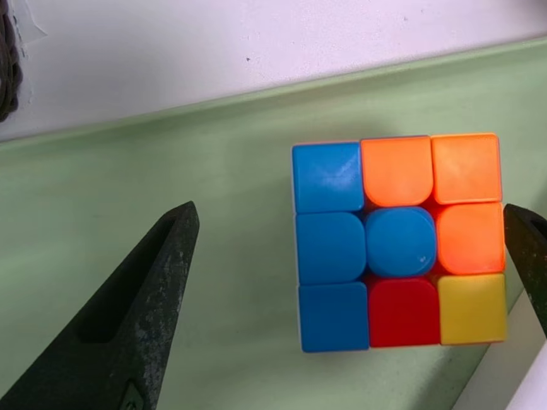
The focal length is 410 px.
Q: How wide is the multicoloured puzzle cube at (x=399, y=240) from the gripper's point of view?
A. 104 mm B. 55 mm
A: B.
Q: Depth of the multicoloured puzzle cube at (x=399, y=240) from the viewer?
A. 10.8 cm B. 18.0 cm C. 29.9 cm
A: A.
